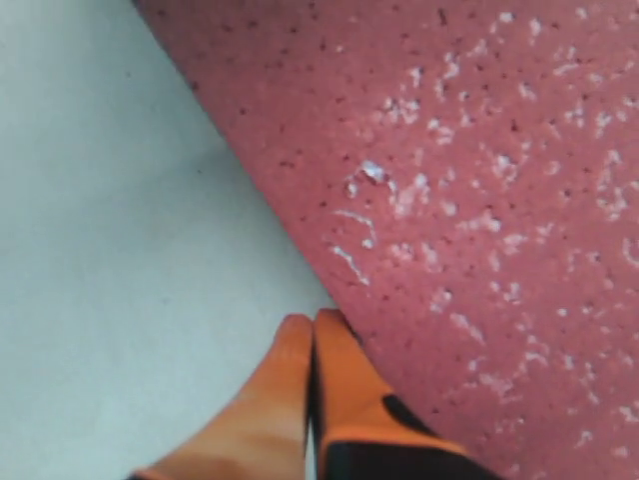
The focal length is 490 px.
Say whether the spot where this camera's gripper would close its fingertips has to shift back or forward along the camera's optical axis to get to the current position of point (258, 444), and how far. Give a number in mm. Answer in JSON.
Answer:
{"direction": "back", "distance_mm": 54}

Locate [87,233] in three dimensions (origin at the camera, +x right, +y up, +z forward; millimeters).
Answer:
(-68, -4, 146)

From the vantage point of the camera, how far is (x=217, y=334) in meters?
0.149

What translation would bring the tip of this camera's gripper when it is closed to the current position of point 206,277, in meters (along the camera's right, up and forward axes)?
(-0.033, 0.014, 0.028)

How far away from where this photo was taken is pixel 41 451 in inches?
5.87

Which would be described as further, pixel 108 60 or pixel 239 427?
pixel 108 60

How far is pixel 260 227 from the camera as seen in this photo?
148mm

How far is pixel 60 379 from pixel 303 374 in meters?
0.098

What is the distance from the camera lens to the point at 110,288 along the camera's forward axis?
0.147 meters

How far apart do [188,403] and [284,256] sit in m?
0.053

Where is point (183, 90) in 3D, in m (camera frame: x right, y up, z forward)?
(-0.039, 0.037, 0.144)

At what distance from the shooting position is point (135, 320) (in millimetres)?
148

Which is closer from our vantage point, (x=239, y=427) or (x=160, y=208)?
(x=239, y=427)

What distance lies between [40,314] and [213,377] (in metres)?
0.054

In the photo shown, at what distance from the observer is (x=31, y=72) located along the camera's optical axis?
0.141 metres

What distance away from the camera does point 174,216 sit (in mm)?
146

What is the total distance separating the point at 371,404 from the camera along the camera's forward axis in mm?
78

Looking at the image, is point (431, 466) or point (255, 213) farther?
point (255, 213)

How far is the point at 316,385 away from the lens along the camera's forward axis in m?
0.095

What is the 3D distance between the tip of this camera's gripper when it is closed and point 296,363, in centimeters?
3.0

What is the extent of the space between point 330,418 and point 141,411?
0.097m

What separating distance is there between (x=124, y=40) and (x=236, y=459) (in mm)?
122

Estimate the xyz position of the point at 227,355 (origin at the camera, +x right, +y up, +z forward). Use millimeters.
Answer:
(-27, -42, 150)

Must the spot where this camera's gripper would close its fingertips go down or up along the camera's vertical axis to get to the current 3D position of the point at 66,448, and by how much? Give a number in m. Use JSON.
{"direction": "down", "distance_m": 0.037}

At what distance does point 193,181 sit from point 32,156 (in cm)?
4.6
